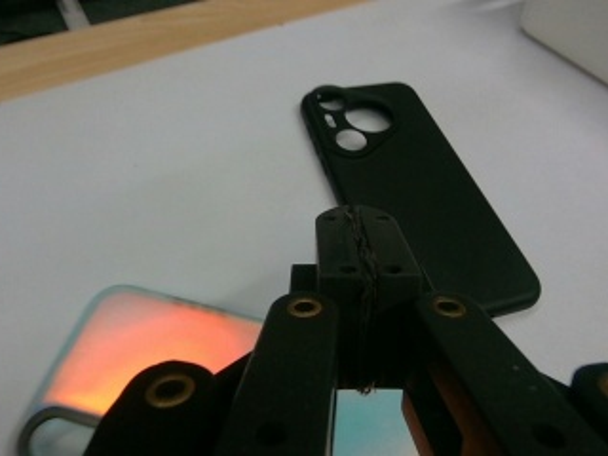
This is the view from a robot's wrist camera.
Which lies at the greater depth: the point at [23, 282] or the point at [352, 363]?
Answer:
point at [23, 282]
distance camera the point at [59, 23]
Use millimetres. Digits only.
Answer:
1389
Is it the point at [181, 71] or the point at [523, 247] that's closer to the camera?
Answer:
point at [523, 247]
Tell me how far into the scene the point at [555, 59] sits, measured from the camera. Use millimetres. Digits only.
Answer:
316
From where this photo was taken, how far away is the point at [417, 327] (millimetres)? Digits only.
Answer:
74
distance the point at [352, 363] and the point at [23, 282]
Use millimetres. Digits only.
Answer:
167
